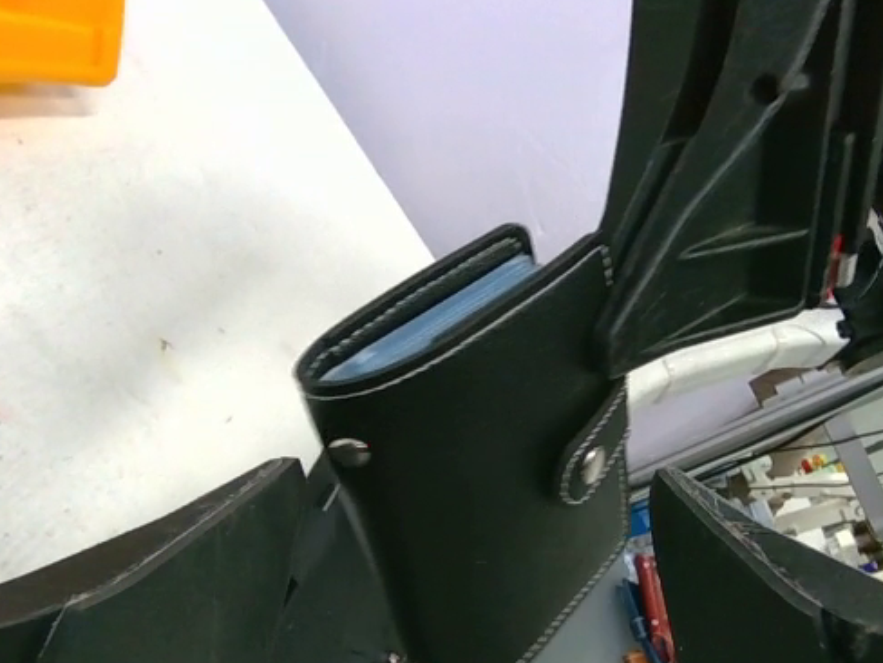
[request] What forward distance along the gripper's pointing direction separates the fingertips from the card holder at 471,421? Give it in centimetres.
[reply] approx. 1.2 centimetres
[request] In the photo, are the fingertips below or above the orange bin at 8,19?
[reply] below
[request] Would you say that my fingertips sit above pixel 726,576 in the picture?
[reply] yes
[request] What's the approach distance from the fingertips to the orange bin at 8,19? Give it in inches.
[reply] approx. 8.9 inches
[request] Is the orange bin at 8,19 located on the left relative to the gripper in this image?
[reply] yes
